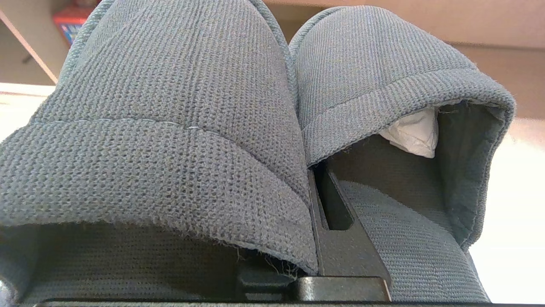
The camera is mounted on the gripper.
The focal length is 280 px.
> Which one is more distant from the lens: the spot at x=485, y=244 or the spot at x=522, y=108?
spot at x=522, y=108
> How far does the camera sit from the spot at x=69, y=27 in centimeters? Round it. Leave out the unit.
78
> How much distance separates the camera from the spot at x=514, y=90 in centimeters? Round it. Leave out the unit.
98
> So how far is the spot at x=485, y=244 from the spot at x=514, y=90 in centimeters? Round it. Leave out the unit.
63
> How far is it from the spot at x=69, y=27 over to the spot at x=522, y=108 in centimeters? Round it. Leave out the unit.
148
